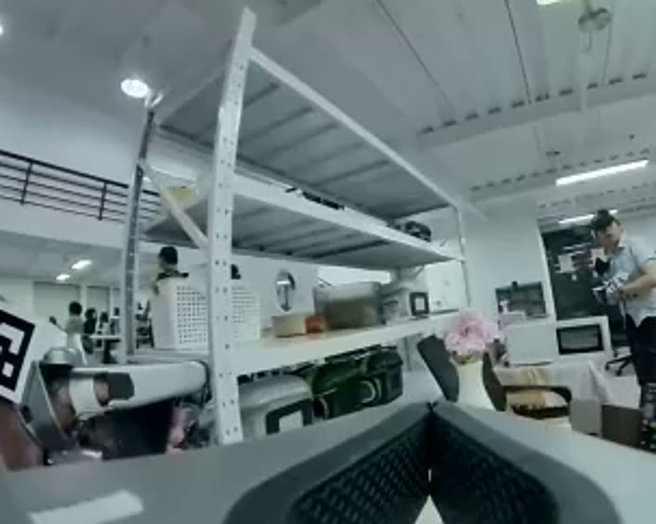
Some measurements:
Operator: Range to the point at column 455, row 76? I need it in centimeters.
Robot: 228.6 cm
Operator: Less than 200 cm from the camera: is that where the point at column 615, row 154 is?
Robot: No
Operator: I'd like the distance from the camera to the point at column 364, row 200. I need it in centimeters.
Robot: 223.0 cm
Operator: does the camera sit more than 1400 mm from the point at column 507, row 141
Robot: Yes
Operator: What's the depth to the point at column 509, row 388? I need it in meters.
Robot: 1.396 m
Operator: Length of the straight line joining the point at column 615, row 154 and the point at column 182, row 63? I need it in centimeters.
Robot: 515.6 cm
